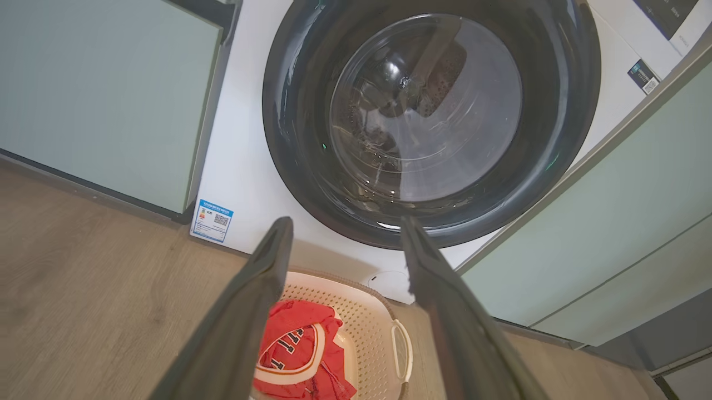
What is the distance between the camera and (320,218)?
52.3 cm

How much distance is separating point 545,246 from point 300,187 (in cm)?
58.1

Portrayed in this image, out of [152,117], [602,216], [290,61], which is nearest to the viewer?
[290,61]

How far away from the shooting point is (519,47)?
1.180ft

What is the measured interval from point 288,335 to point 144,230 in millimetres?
419

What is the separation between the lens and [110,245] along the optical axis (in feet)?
1.846

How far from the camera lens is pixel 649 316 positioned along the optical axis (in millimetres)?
872

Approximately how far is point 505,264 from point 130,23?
0.861 meters

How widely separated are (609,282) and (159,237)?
1.183 m

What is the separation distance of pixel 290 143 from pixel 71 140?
0.409 meters

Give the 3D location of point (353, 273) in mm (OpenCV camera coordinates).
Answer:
(-1, 210, 697)

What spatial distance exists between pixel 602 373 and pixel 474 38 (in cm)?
141.7

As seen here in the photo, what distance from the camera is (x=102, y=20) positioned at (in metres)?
0.359

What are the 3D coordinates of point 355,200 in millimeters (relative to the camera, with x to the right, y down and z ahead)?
(4, 19, 521)

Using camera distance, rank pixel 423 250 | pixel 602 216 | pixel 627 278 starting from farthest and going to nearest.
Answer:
1. pixel 627 278
2. pixel 602 216
3. pixel 423 250

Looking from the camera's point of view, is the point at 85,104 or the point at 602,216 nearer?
the point at 85,104

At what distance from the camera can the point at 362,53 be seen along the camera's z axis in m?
0.397

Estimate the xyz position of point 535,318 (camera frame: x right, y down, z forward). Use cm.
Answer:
(57.8, 40.7, 85.6)

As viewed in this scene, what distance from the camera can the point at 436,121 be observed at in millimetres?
463

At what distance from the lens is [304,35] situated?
0.345m

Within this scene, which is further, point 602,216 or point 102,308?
point 602,216

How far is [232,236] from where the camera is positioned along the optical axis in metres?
0.623
